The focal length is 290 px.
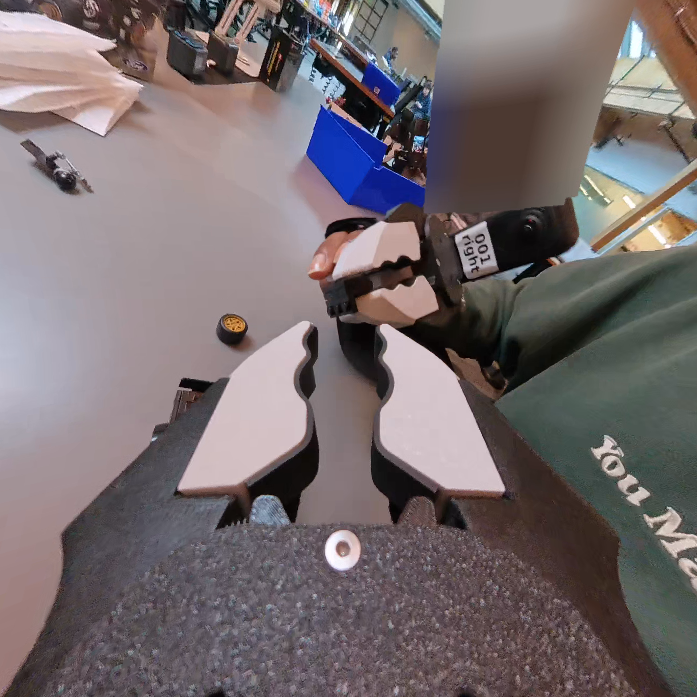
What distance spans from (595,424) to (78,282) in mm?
419

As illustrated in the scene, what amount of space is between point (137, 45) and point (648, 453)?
0.737 metres

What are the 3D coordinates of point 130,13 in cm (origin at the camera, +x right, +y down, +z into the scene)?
(-28.0, -43.0, 37.6)

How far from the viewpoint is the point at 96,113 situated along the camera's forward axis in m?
0.322

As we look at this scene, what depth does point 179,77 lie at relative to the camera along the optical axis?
0.555 meters

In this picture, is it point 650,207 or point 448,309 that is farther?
point 650,207

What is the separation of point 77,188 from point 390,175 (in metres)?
0.561

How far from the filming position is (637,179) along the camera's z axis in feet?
15.463

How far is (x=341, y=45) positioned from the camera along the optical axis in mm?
3104

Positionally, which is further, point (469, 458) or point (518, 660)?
point (469, 458)

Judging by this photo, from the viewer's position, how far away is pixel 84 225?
9.55 inches

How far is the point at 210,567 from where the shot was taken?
0.046m

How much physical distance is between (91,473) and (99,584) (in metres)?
0.150

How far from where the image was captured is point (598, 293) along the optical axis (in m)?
0.312

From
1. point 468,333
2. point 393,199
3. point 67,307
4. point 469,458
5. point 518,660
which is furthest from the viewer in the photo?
point 393,199

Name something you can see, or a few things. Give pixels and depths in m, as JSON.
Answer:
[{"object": "gold-hubbed wheel", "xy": [230, 328], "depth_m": 0.246}, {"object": "small black brick", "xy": [340, 297], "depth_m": 0.152}, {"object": "small assembly", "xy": [57, 168], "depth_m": 0.246}, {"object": "grey table", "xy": [130, 263], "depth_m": 0.247}]

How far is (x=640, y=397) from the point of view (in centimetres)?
23.3

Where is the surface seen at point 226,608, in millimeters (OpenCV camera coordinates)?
(-18, 38, 42)
